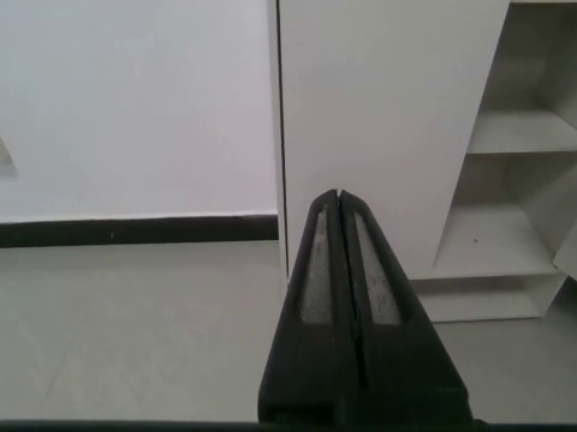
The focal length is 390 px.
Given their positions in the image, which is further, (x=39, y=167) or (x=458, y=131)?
(x=39, y=167)

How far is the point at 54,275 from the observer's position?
599 millimetres

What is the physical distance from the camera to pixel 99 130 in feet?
1.76

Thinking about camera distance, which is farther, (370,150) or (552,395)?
(552,395)

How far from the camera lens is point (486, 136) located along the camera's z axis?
424mm

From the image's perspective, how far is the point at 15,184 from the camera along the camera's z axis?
0.58 metres

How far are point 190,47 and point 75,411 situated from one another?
0.45 m

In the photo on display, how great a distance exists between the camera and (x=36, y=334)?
0.53 m

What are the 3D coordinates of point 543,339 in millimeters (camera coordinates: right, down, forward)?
(354, 171, 519)

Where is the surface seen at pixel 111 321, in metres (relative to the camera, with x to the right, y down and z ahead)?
(-0.243, 0.144, 0.540)

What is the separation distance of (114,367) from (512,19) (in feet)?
2.14

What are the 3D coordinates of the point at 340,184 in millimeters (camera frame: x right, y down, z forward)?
(50, -31, 378)

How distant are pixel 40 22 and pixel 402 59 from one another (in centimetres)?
42.0

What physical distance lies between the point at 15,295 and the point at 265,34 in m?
0.51

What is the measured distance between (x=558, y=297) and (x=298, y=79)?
0.53m

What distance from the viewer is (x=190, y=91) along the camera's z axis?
50.9 cm

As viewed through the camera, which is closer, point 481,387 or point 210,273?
point 481,387

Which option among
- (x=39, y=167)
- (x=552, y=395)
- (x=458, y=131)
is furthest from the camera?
(x=39, y=167)

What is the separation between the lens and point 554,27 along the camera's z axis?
0.45 m

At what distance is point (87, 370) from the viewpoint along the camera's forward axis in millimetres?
490

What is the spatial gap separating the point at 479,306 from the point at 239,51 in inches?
18.79

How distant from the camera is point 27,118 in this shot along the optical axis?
0.52 m

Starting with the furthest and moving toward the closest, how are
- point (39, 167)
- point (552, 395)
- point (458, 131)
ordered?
point (39, 167), point (552, 395), point (458, 131)
